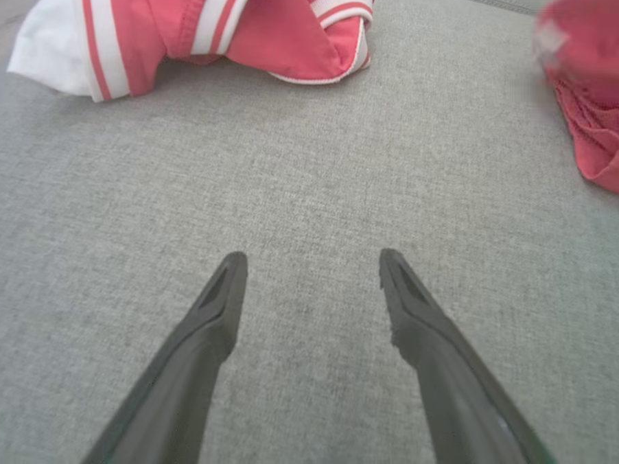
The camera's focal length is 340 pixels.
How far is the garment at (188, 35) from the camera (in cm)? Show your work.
True size ≈ 16.6 cm
Opposite edges: (18, 35), (364, 35)
Size in the image = 364 - 18 = 346 px
Distance = focal length · true size / size in the image = 340 · 16.6 / 346 = 16.3 cm
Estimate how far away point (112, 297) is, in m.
0.116
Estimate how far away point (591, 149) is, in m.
0.164
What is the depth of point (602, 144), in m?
0.158
